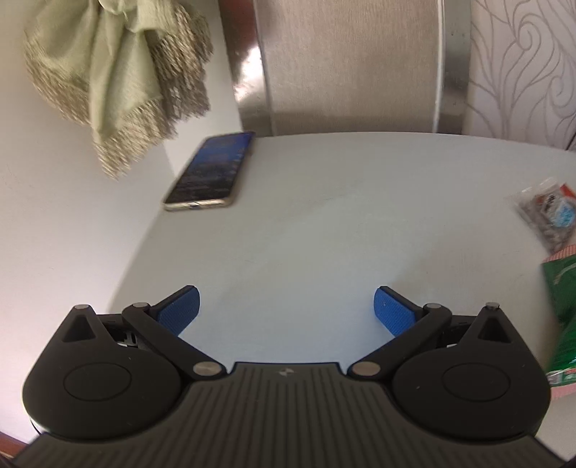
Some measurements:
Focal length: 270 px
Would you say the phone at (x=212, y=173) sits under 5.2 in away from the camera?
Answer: no
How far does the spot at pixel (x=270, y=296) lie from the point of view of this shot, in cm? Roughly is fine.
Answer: 18 cm, roughly.
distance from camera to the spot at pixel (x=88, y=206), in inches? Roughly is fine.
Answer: The spot at pixel (x=88, y=206) sits about 13 in away.
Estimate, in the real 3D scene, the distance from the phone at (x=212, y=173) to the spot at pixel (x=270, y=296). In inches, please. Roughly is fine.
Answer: Best guess: 7 in.
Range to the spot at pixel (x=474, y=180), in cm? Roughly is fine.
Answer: About 25 cm.
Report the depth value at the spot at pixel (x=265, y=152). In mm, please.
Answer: Approximately 335 mm.
